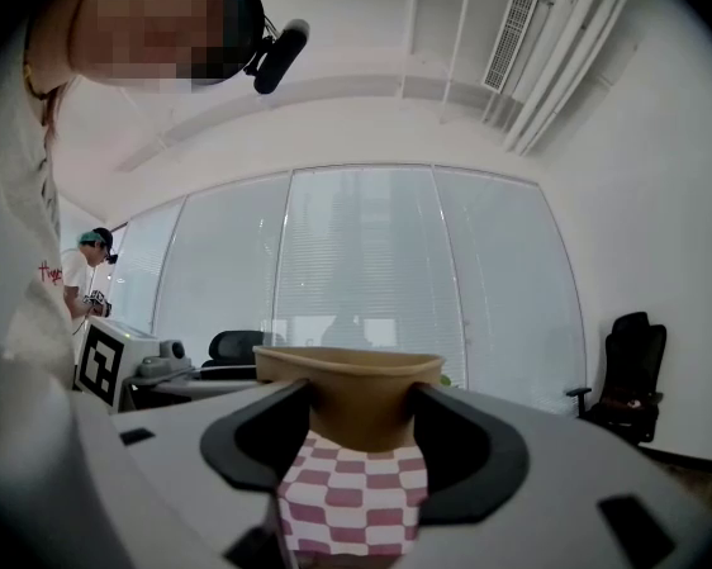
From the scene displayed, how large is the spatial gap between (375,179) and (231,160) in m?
1.318

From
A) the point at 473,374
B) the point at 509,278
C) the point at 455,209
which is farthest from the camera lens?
the point at 455,209

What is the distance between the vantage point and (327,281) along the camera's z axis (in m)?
1.063

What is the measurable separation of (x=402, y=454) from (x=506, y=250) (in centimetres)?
127.0

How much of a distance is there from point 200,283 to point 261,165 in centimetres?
101.4

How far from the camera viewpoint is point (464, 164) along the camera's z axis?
124.3 cm

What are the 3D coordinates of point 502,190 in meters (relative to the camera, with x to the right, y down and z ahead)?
(1.118, -0.742, 1.173)

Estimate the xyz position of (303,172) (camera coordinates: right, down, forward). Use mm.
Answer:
(-395, -830, 1301)

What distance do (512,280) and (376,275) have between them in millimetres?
860

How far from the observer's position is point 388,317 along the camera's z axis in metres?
0.991

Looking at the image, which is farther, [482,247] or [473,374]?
[482,247]

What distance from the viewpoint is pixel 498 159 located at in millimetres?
1258

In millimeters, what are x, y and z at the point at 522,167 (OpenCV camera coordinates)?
(1472, -1072, 1225)

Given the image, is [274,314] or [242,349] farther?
[274,314]

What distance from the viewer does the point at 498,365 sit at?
0.857 meters

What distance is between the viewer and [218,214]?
124.8cm

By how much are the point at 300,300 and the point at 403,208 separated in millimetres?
851

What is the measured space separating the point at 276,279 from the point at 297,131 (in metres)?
1.373

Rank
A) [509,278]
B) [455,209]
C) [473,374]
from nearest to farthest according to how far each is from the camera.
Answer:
[473,374] < [509,278] < [455,209]

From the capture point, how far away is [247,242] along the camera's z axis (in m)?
1.158

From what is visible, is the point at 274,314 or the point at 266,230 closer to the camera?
the point at 274,314

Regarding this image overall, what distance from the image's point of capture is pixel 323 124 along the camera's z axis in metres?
1.424

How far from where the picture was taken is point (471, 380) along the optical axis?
84.8 centimetres
